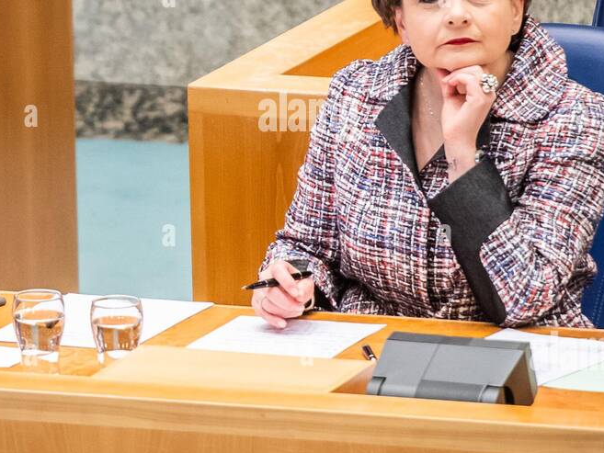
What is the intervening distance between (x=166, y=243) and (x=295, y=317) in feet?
19.5

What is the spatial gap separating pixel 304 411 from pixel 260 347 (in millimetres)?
1314

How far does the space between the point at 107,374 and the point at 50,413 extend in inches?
24.9

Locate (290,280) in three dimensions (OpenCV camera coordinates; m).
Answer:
(-0.02, 0.07, 5.05)

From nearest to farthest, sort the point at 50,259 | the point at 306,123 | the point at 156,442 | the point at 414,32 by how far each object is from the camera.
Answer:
the point at 156,442, the point at 414,32, the point at 306,123, the point at 50,259

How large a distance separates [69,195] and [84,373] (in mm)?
4756

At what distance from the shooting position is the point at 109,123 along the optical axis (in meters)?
13.0

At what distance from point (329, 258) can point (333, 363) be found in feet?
4.17

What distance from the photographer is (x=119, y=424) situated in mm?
3616

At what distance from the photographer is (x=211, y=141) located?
7.06m

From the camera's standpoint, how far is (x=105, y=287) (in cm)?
1001

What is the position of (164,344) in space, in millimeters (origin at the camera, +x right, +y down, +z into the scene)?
(-180, 153, 4840)

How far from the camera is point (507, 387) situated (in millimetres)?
3783

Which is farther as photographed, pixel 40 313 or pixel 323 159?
pixel 323 159

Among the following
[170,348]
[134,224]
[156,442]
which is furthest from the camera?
[134,224]

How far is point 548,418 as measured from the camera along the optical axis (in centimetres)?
344

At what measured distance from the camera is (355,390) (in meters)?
4.07

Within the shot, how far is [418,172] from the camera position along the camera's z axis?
210 inches

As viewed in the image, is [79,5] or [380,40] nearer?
[380,40]

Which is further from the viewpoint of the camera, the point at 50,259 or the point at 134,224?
the point at 134,224

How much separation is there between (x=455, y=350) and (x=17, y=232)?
5.12 metres

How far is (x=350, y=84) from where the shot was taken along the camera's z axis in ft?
18.3

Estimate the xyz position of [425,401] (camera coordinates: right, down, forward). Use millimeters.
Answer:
(120, 170, 3609)
